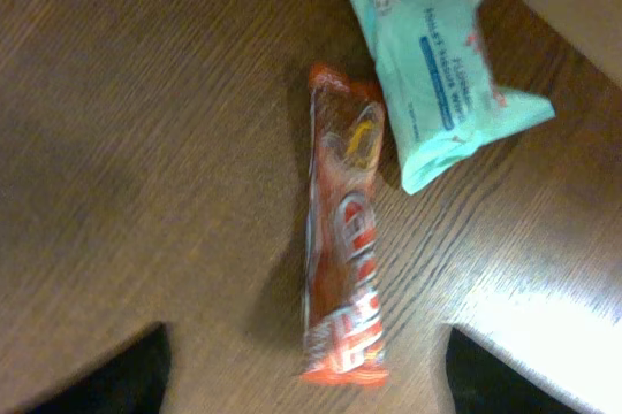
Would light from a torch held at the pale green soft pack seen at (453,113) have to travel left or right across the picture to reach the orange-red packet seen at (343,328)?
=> left
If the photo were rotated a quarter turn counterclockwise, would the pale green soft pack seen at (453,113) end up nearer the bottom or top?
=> top
